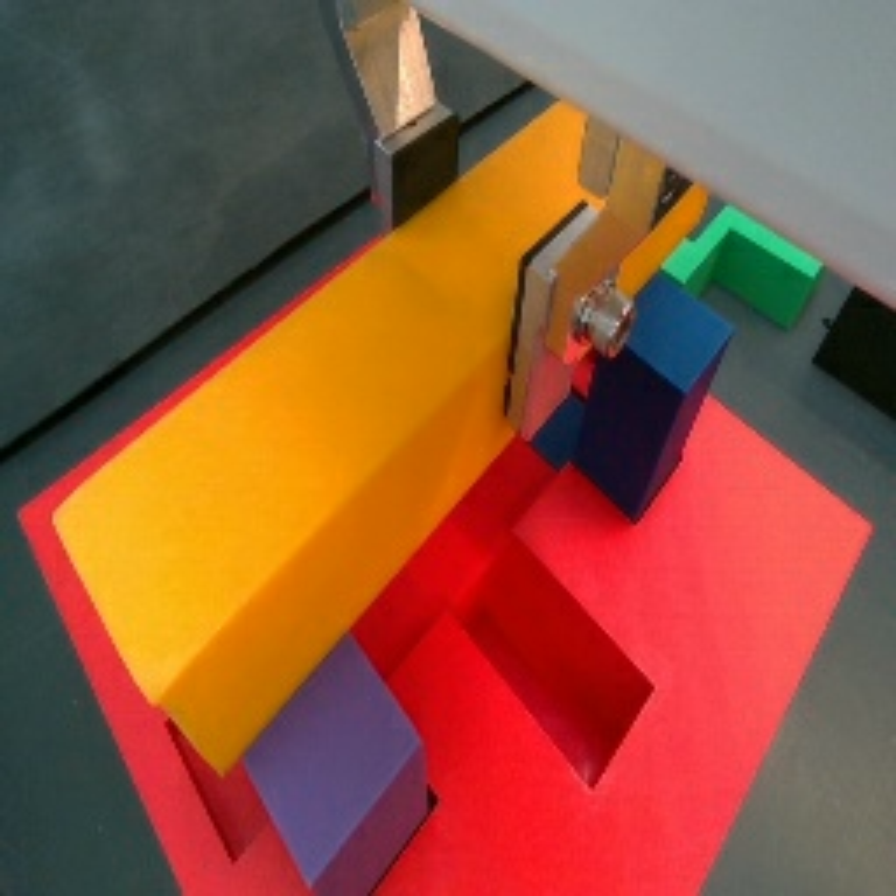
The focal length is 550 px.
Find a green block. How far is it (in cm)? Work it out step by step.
Pixel: (736, 253)
Opposite edges: (696, 239), (803, 306)
Span in pixels = √((803 - 696)² + (306 - 239)²) = 126 px
Real span ≈ 6.9 cm
Distance from the camera = focal length · real span / span in pixels = 550 · 6.9 / 126 = 30.1 cm
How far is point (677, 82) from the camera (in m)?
0.050
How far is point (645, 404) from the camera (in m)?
0.174
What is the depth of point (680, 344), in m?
0.170
